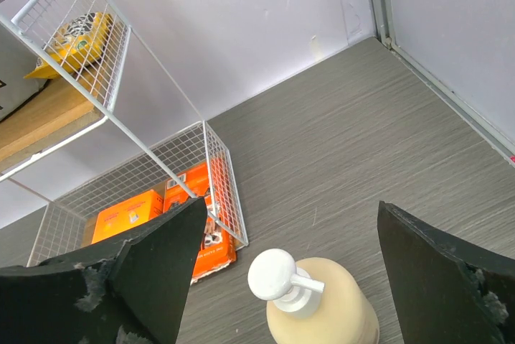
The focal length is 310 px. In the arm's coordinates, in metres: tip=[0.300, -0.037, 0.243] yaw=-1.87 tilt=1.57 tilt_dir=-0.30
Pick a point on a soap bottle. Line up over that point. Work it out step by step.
Soap bottle: pixel (320, 312)
Going straight down, the gripper lands at: (348, 286)
Offset right in the picture: about -0.019 m
Offset up in the picture: about -0.019 m
Picture right, in the arm's axes = (cos(yaw), sin(yaw)) = (cos(-1.87), sin(-1.87)) = (-0.295, -0.956)
Picture up, in the arm's axes = (-sin(yaw), cos(yaw)) = (0.956, -0.295)
Move = offset right * picture right + offset up * picture up = -0.019 * (-0.295, -0.956) + (-0.019) * (0.956, -0.295) = (-0.013, 0.024) m
New position = tip + move = (0.300, -0.037) + (-0.013, 0.024) = (0.287, -0.013) m
Distance to move = sqrt((-0.013)^2 + 0.024^2) = 0.027 m
Lined up before the move (within 0.02 m)? 0.027 >= 0.02, so no
